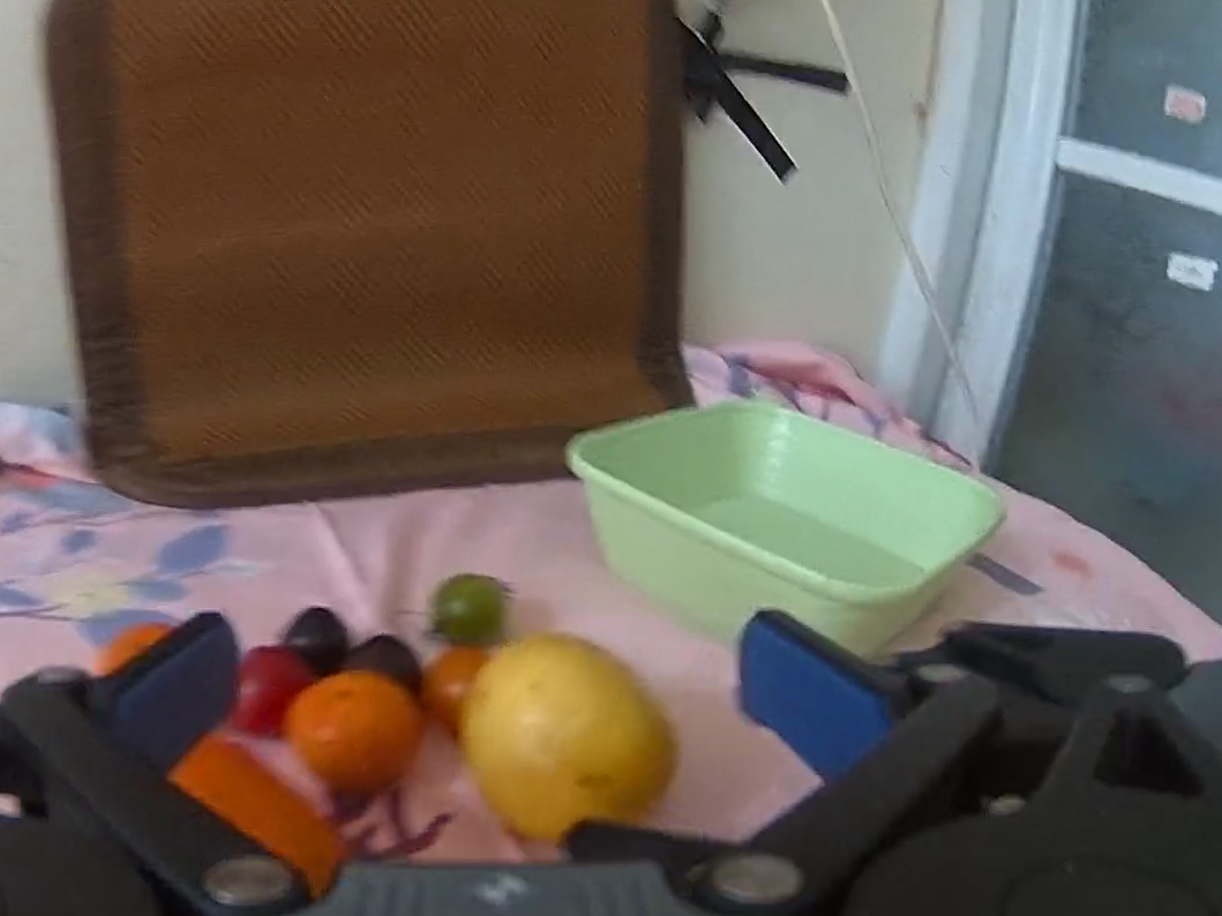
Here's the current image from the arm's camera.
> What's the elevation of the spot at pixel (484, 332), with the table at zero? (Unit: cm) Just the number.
6.0
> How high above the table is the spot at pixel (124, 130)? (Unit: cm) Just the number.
17.9
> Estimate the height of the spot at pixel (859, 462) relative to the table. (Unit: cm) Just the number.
3.9
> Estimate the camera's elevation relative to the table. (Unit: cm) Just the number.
19.3
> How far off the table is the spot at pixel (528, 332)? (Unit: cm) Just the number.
6.0
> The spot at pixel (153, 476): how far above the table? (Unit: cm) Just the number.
0.0
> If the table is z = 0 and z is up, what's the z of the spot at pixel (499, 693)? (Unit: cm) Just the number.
4.8
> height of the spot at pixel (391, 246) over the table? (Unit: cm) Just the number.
11.3
